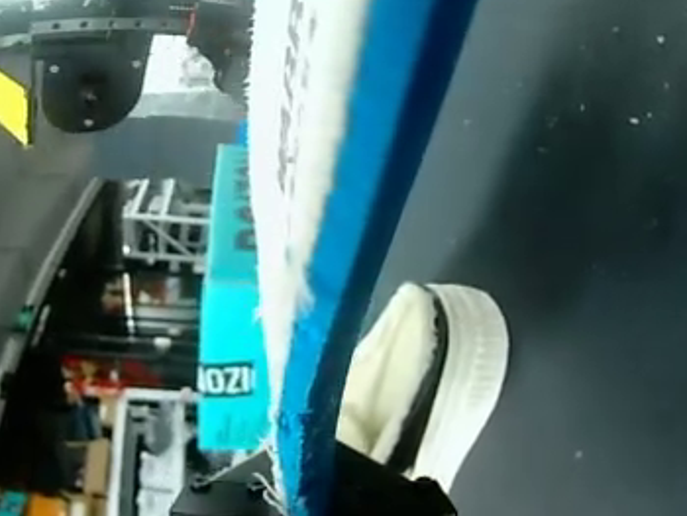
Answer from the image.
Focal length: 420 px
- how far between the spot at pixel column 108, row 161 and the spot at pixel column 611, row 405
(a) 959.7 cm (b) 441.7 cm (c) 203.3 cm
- (c)
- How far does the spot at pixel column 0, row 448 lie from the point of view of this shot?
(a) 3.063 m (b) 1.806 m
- (b)
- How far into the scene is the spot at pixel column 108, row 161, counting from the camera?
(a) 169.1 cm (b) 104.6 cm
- (a)
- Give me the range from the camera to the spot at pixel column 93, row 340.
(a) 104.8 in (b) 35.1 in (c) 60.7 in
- (a)
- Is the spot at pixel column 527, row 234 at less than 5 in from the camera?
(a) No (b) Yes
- (a)
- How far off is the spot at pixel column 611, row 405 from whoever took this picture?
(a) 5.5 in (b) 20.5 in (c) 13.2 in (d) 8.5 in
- (a)
